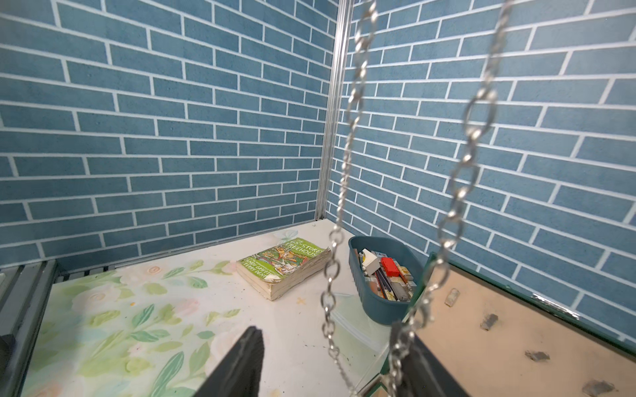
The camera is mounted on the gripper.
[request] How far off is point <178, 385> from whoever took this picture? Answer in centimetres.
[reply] 30.1 cm.
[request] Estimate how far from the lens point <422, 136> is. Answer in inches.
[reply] 23.4 in.
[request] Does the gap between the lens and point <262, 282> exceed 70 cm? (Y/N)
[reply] N.
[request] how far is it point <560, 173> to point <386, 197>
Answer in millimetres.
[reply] 379 mm.
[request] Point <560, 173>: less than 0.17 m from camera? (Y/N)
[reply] N.
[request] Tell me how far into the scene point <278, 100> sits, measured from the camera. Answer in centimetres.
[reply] 68.5 cm.
